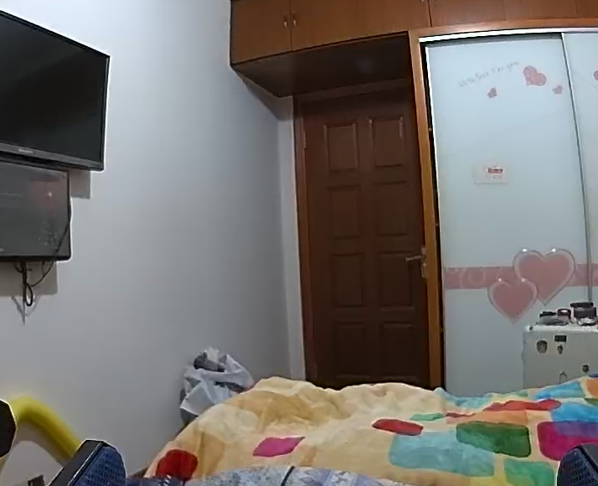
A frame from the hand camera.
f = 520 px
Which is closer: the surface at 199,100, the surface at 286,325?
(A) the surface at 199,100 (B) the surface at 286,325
(A)

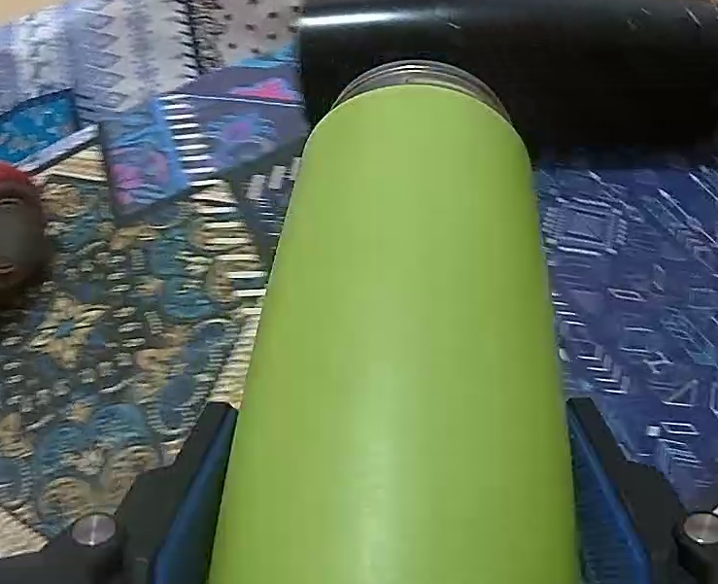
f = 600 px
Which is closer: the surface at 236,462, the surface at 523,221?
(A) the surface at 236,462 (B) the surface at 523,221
(A)

